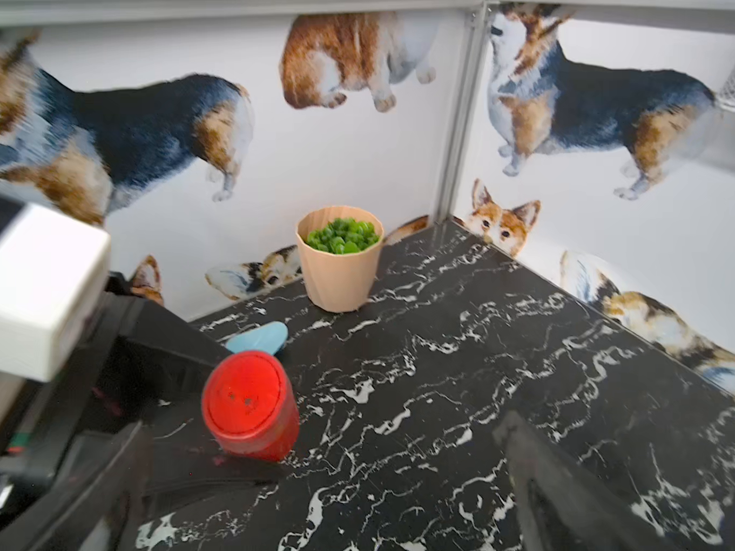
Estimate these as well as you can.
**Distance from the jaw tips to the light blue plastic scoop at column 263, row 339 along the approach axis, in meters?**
Roughly 0.335 meters.

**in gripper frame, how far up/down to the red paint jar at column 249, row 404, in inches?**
The gripper should go 0.9 inches down.

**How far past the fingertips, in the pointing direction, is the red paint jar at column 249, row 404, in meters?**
Roughly 0.030 meters ahead of the tips.

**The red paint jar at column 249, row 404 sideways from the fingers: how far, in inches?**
Around 1.2 inches left.

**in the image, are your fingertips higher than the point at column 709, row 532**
Yes.

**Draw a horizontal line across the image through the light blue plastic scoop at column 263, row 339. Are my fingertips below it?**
Yes.

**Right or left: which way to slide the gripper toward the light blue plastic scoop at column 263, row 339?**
Left.

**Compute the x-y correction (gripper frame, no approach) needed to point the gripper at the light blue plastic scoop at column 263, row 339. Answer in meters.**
You'd move 0.097 meters left and 0.266 meters down.

